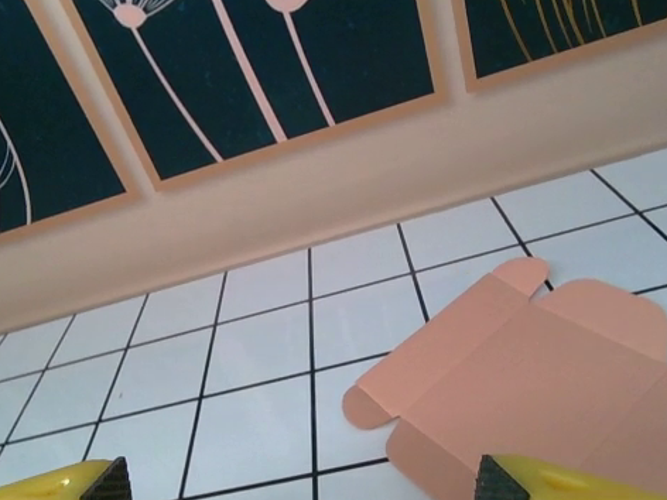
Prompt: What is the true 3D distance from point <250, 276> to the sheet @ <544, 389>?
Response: My estimate is 33.6 centimeters.

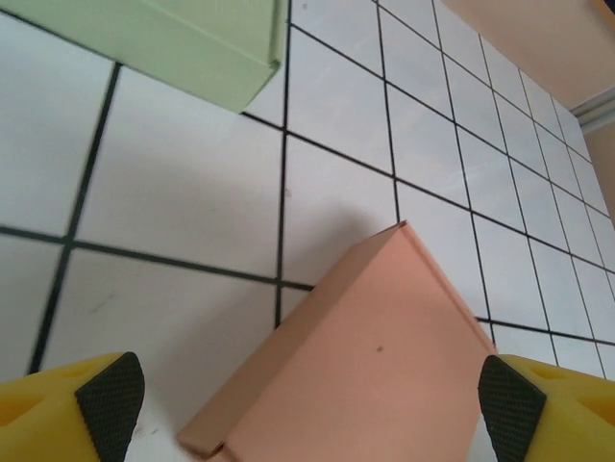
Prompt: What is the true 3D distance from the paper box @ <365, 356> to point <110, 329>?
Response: My estimate is 10.8 centimeters.

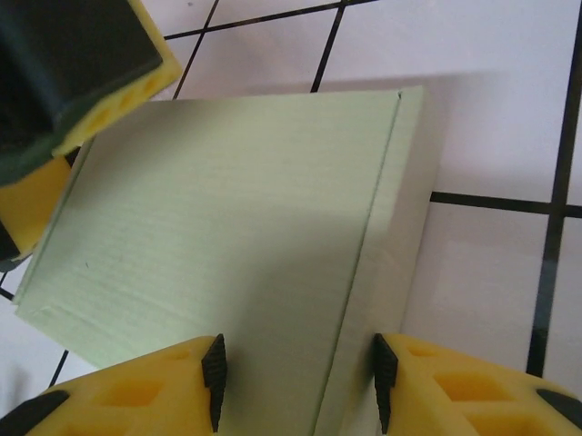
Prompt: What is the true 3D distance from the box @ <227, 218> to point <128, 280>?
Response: My estimate is 4.3 centimeters.

